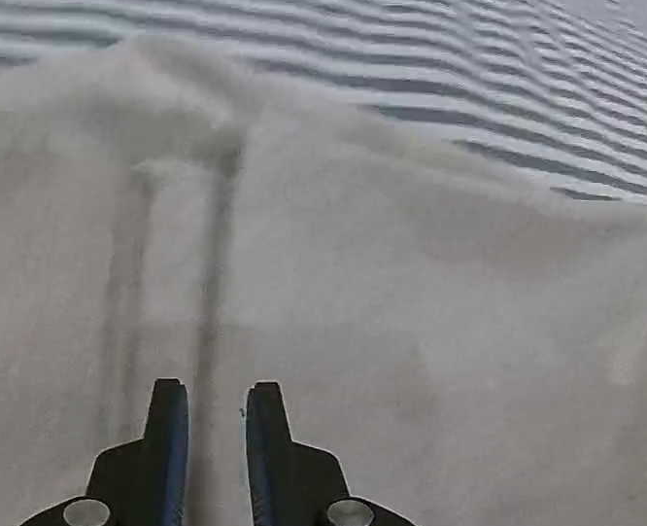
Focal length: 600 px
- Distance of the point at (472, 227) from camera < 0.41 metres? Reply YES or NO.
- YES.
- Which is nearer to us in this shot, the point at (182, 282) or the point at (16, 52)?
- The point at (182, 282).
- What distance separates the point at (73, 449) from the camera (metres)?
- 0.129 metres.
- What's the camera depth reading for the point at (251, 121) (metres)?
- 0.188 metres.
